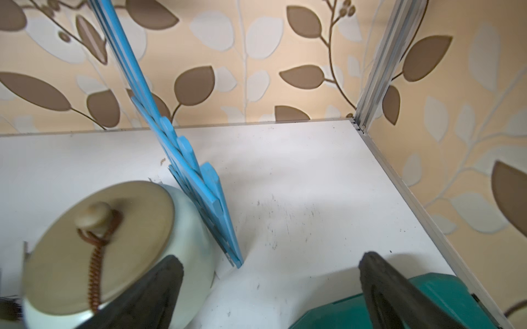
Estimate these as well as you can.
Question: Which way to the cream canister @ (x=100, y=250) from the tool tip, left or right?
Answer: left

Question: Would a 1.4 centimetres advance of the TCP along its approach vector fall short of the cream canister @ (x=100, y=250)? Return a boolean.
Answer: True

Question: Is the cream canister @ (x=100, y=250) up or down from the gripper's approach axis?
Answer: Down

